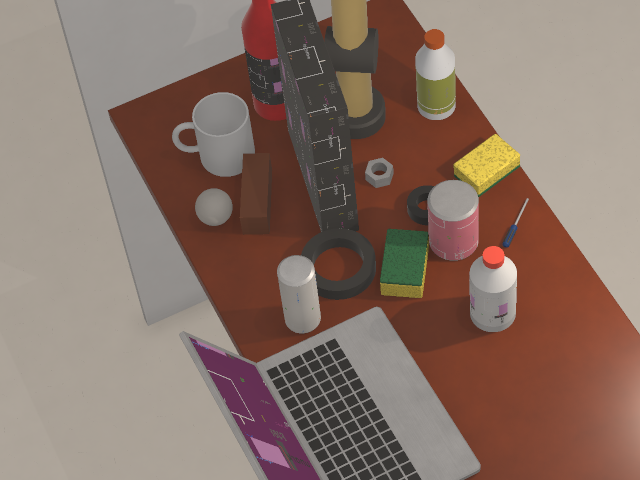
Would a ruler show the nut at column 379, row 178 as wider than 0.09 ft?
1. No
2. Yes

2

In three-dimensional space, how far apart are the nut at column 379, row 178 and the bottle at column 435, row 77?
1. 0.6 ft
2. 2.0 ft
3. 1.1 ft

1

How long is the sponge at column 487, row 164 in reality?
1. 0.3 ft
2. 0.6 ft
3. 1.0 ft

1

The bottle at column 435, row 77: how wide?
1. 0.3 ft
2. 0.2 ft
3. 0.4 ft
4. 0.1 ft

2

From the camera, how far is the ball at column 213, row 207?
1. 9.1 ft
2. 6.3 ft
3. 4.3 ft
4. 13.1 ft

1

